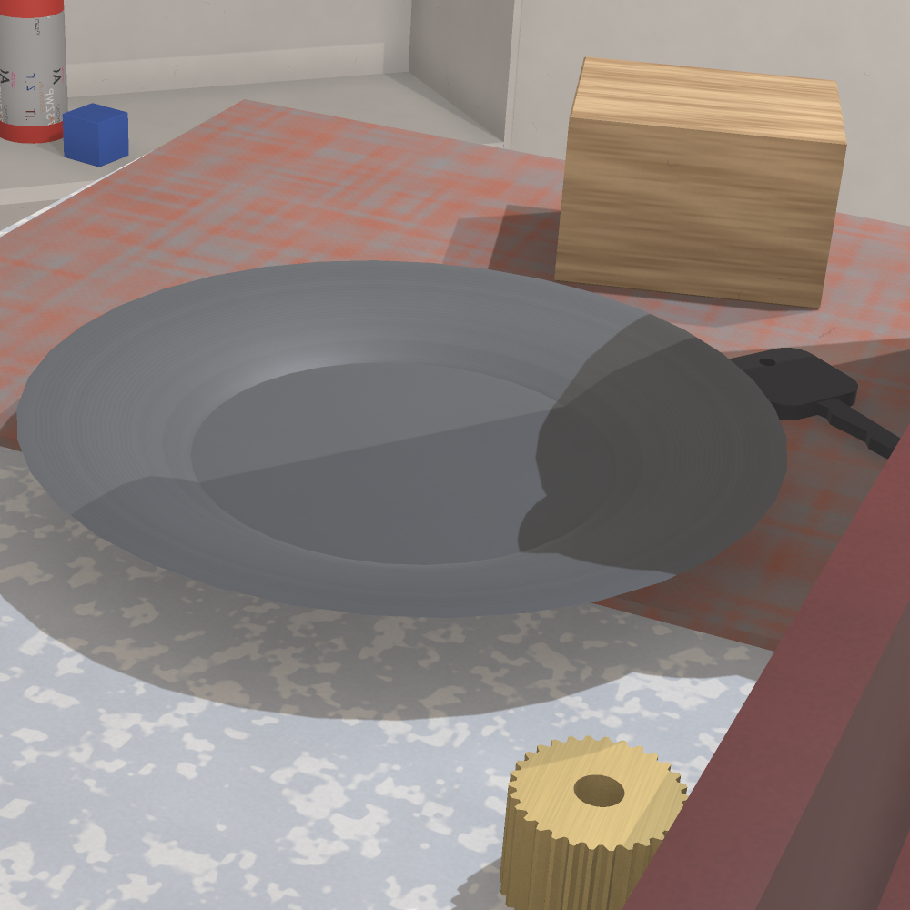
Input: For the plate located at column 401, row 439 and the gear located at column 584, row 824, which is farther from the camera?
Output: the plate
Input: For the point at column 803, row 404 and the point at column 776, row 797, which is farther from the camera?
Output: the point at column 803, row 404
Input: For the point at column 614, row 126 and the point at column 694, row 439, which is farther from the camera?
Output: the point at column 614, row 126
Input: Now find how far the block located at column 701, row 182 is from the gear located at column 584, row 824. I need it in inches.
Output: 9.1 in
